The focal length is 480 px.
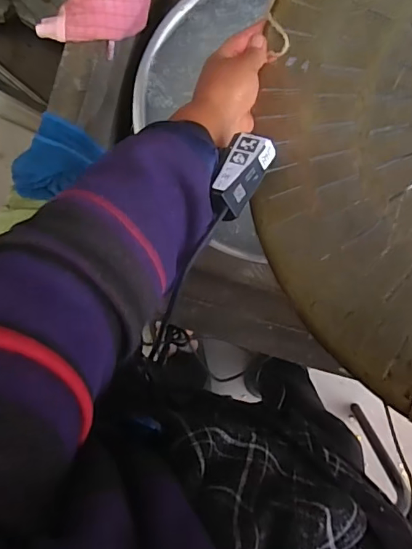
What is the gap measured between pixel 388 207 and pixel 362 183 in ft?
0.105

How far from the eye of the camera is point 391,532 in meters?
0.311

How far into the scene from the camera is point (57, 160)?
50.2 cm

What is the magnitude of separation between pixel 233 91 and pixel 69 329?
260 mm

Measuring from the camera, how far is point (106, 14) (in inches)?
18.96

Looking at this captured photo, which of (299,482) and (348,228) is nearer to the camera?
(299,482)

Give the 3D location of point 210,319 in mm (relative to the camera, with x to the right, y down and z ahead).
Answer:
(5, 45, 526)

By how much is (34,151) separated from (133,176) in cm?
22.8

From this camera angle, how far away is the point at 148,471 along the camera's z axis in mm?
250

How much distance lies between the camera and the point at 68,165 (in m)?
0.503

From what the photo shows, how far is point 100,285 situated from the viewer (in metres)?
0.291

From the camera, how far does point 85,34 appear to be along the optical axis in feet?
1.579

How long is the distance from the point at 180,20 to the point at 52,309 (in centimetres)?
47.7

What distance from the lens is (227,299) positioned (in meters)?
0.558

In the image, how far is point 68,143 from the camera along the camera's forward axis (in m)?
0.506

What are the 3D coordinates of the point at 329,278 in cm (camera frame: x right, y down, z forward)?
(11.2, 0.1, 44.5)

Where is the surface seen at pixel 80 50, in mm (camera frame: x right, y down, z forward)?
(-135, -243, 492)

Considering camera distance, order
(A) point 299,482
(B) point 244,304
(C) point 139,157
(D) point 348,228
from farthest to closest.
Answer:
(B) point 244,304
(D) point 348,228
(C) point 139,157
(A) point 299,482

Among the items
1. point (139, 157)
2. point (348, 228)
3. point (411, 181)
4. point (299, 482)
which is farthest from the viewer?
point (348, 228)

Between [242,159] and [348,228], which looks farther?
[348,228]

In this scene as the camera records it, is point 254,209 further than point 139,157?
Yes

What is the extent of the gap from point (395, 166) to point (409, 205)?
3.5cm

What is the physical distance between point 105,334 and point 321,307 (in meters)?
0.231
